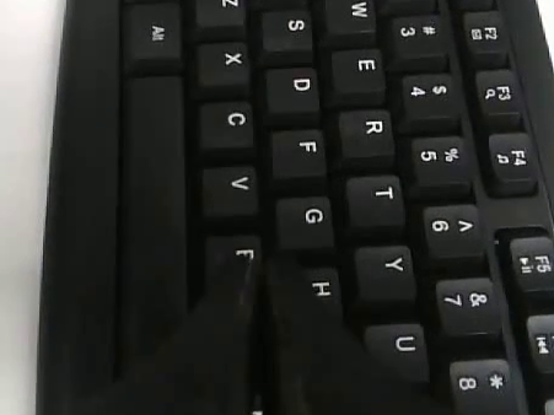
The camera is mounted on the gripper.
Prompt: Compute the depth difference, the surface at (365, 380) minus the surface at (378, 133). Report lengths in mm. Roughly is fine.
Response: -91

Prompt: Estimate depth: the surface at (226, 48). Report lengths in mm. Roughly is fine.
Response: 170

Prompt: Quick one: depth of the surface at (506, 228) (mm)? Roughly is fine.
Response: 163

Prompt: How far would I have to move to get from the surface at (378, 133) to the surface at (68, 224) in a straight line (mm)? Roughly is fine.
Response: 87

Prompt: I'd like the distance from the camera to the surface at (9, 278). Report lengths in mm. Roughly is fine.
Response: 168

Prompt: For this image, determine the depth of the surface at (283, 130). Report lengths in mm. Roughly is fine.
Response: 166

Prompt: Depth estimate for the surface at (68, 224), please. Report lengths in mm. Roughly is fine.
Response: 160

